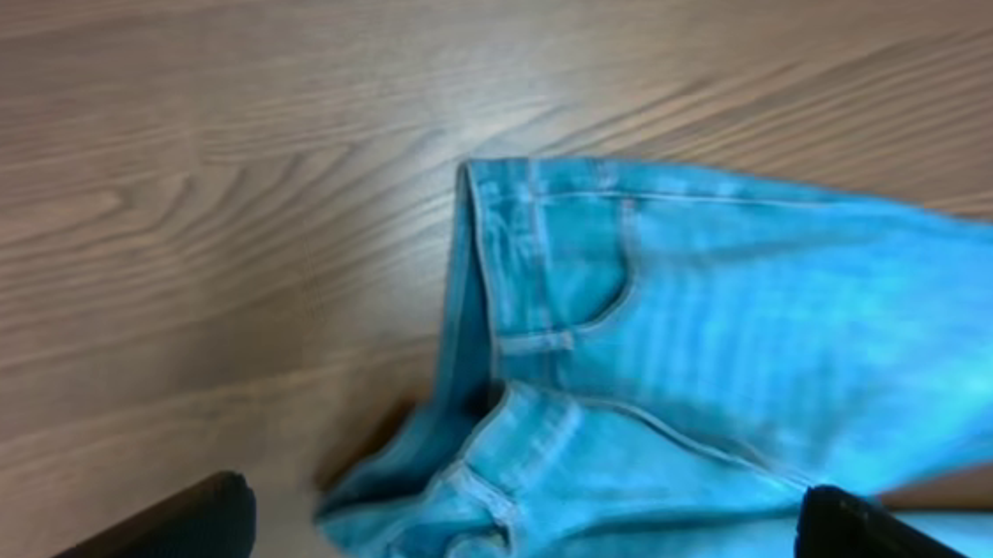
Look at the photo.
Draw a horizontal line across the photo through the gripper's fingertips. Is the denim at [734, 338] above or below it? Above
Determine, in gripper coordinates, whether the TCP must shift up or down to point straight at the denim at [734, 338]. Down
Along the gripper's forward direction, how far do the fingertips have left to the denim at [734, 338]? 10.8 inches
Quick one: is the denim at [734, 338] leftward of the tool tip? No
